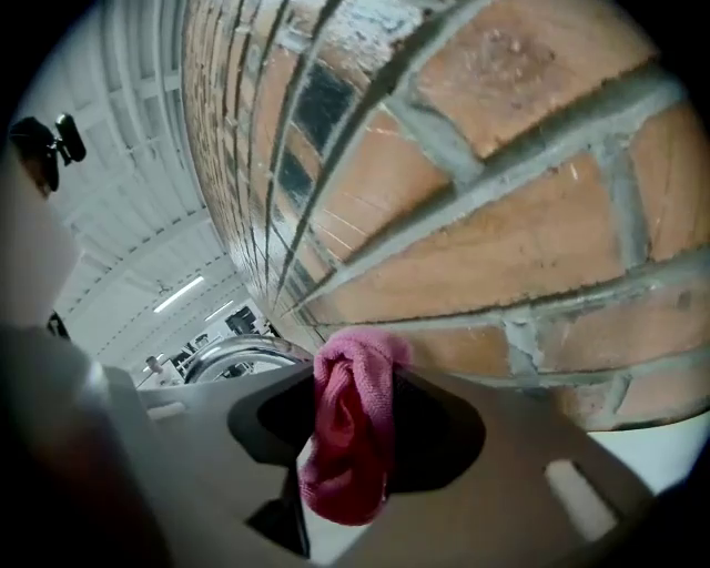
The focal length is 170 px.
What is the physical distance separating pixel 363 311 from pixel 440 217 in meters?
0.12

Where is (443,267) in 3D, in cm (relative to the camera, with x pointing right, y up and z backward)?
(4.4, 0.7, -8.0)

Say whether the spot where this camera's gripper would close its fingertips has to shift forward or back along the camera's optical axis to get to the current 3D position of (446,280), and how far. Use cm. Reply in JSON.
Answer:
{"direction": "back", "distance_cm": 2.4}

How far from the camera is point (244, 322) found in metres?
4.60

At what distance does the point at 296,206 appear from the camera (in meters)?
0.14

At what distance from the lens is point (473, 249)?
2.54 inches

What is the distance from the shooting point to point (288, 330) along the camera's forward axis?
3.155 feet

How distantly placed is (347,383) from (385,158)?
11.3 cm

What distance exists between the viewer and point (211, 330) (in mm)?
4193

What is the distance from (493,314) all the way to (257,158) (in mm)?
247

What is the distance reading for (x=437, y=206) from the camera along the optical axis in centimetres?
6.6

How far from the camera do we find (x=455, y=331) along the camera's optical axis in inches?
3.78

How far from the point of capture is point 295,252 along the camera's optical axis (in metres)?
0.20

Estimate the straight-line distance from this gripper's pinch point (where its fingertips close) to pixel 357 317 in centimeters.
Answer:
7.8

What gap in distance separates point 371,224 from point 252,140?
17.4 centimetres

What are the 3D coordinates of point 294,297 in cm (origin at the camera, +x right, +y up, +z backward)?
(-13.6, -3.6, -35.2)

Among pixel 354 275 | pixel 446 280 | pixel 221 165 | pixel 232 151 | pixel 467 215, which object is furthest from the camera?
pixel 221 165

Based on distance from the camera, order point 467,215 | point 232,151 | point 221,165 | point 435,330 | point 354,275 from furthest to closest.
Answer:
1. point 221,165
2. point 232,151
3. point 354,275
4. point 435,330
5. point 467,215

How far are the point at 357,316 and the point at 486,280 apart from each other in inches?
5.31

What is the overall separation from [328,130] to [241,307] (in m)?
5.92

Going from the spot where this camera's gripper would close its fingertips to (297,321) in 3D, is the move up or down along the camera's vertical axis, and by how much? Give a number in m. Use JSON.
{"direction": "down", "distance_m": 0.072}

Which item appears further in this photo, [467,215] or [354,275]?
[354,275]

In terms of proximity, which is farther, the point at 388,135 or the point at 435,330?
the point at 435,330

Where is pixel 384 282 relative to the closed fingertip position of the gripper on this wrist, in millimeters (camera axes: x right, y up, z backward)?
(27, 52, -13)

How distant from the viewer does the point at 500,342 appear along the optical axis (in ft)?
0.25

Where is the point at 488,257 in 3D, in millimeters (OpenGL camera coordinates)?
(57, 10, -61)

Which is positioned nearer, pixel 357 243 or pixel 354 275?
pixel 357 243
